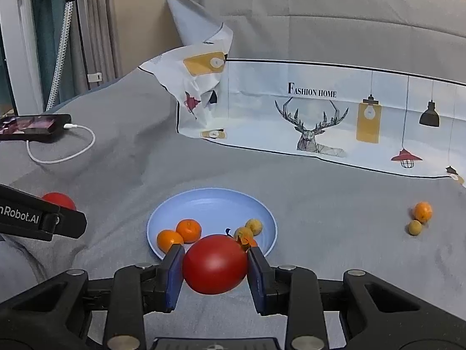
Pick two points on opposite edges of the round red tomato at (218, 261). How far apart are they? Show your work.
True size ≈ 2.8 cm
Endpoints: (188, 284), (240, 246)
Size in the image = √((240 - 188)² + (284 - 246)²) = 64 px
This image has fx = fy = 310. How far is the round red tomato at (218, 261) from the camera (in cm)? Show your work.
Distance = focal length × true size / size in the image = 310 × 2.8 / 64 = 13.6 cm
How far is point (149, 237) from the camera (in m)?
0.454
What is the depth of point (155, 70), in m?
0.712
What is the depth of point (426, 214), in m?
0.467
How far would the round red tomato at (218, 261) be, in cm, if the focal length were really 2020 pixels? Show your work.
Distance = focal length × true size / size in the image = 2020 × 2.8 / 64 = 88.4 cm
